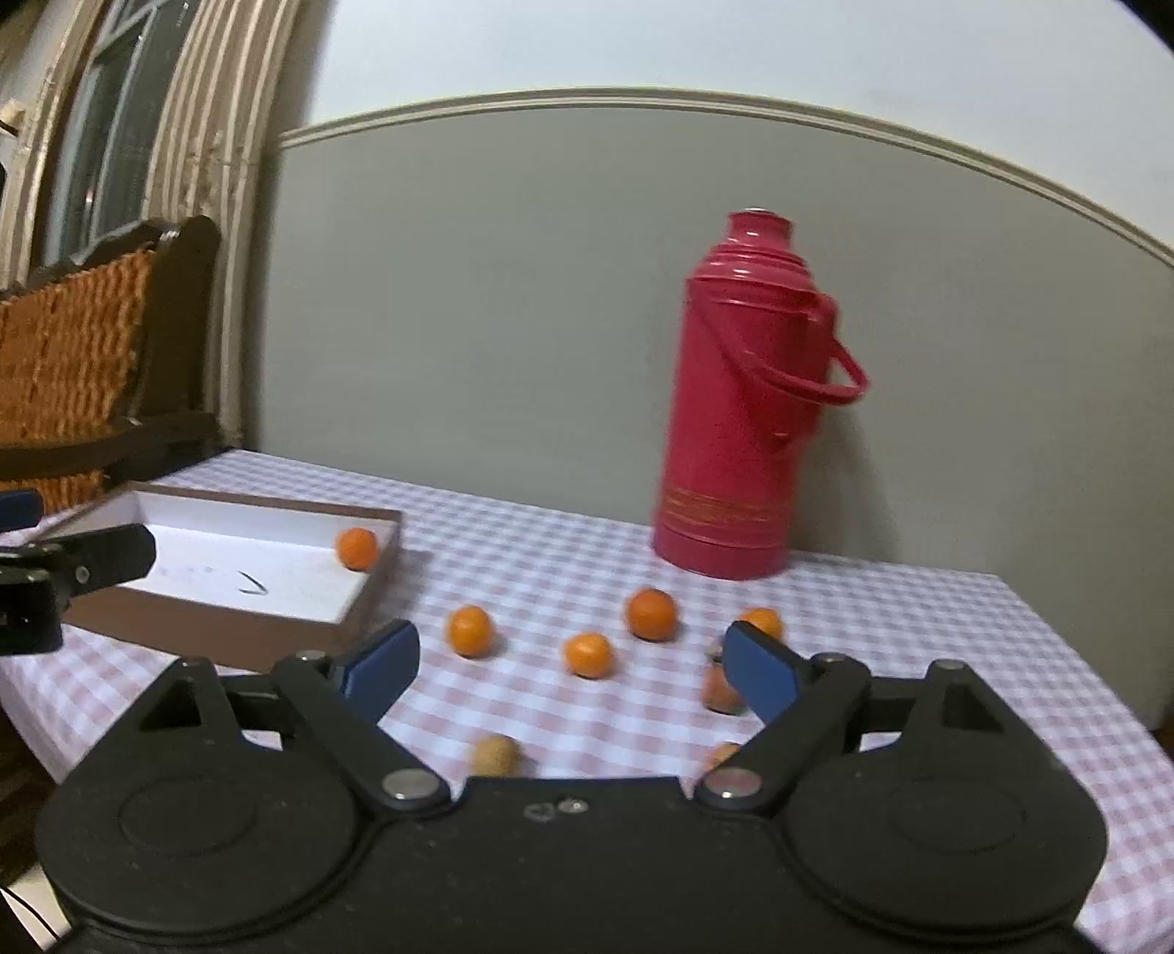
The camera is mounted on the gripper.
<question>If the tall red flask had been mistakenly moved to exactly where the rough orange fruit at (470,627) is, which way would it need to go back in the image, right or left?</question>
<answer>right</answer>
<question>Rotate this picture by 180°. Which side is the rough orange fruit at (470,627) on relative to the tall red flask, right or left?</question>
<answer>right</answer>
